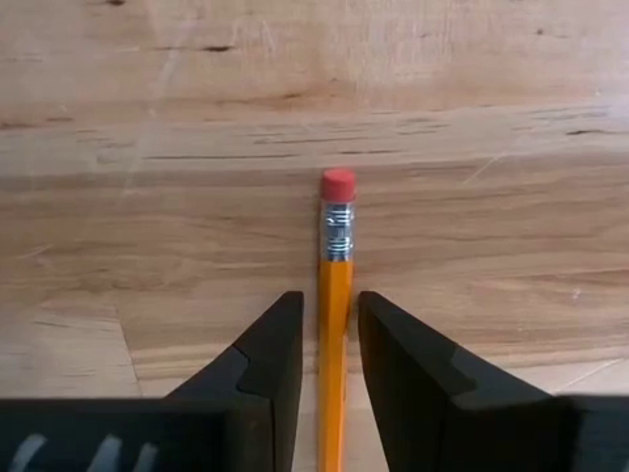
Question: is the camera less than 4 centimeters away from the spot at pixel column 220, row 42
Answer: No.

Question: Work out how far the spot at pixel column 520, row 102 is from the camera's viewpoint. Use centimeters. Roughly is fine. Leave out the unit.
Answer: 9

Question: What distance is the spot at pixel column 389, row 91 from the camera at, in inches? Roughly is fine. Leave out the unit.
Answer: 3

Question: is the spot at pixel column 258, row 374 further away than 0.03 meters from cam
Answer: Yes.

